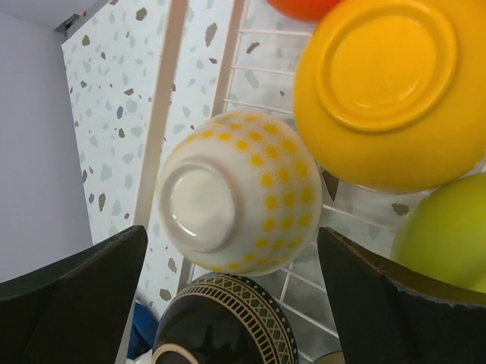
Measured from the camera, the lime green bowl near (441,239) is 125 mm away.
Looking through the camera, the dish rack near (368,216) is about 219 mm away.
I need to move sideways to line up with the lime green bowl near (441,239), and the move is 91 mm right.
